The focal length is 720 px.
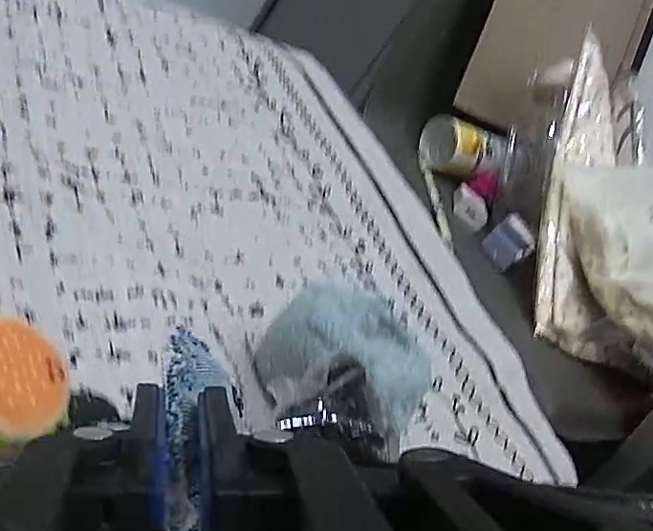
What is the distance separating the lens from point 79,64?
480mm

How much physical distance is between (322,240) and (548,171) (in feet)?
1.080

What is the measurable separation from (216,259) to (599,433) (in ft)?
1.303

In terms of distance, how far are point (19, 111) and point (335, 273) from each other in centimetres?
23.0

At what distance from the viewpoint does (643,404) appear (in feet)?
2.276

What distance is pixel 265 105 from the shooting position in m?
0.588

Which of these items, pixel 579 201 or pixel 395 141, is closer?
pixel 579 201

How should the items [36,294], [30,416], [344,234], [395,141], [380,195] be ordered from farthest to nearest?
[395,141]
[380,195]
[344,234]
[36,294]
[30,416]

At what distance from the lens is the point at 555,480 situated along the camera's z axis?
1.423 ft

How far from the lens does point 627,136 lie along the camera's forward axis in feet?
2.505

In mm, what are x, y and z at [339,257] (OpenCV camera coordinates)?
(9, -5, 493)

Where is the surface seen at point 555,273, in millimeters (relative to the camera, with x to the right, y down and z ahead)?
(222, 9, 661)

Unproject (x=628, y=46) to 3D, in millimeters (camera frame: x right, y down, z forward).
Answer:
(453, -305, 940)

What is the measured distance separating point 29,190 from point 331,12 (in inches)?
49.60

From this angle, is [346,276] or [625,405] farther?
[625,405]

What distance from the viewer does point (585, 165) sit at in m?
0.713

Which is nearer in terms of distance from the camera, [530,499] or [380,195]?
[530,499]

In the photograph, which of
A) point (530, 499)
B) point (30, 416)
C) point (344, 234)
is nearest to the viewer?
point (530, 499)

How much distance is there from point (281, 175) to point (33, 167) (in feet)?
0.664

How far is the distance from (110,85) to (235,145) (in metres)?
0.102

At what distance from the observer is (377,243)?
0.532 meters

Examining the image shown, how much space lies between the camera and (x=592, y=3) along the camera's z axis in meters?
0.867

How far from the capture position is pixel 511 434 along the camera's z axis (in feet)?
1.467
